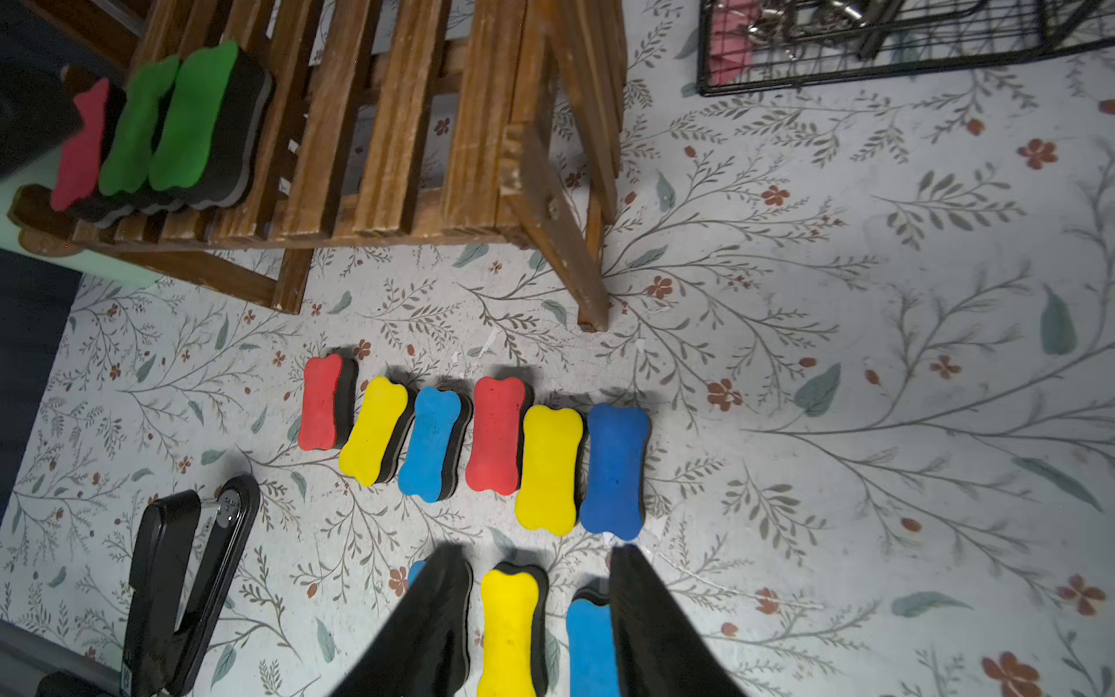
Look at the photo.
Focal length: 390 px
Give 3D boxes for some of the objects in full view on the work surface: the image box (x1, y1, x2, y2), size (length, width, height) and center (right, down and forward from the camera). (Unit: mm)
yellow eraser: [339, 376, 414, 486]; [70, 40, 20]; [-131, 58, 293] mm

